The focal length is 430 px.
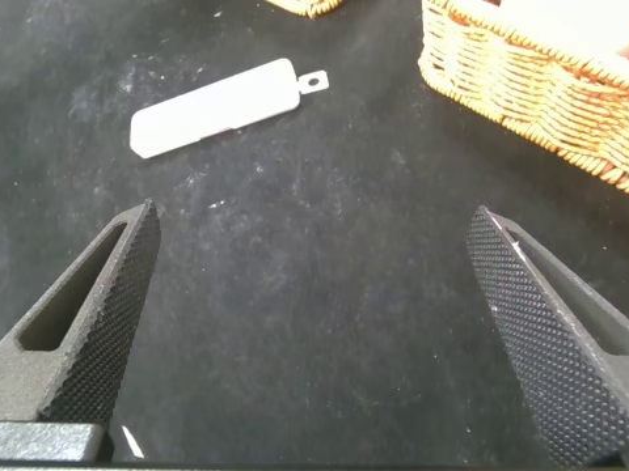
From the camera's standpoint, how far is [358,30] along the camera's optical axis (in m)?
0.298

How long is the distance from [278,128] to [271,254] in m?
0.089

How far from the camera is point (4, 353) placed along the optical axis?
2.84 inches

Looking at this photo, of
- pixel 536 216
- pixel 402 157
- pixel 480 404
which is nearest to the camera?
pixel 480 404

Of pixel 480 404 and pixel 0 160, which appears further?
pixel 0 160

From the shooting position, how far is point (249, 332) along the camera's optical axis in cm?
23.3

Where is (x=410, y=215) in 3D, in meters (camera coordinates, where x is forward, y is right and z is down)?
(0.236, 0.052, -0.011)

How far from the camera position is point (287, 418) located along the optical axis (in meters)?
0.211

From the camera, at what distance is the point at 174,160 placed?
298 mm

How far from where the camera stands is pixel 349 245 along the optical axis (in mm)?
239

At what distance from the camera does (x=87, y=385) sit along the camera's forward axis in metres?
0.075

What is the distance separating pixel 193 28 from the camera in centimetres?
34.9

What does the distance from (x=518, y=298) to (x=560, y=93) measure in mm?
129

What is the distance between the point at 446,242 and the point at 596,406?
0.480ft

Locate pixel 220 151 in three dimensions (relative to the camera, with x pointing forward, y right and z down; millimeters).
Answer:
(290, -65, -58)

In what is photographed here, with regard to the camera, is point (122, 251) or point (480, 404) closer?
point (122, 251)

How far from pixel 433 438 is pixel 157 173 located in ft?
0.779

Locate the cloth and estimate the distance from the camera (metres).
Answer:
[311,215], 0.252 metres
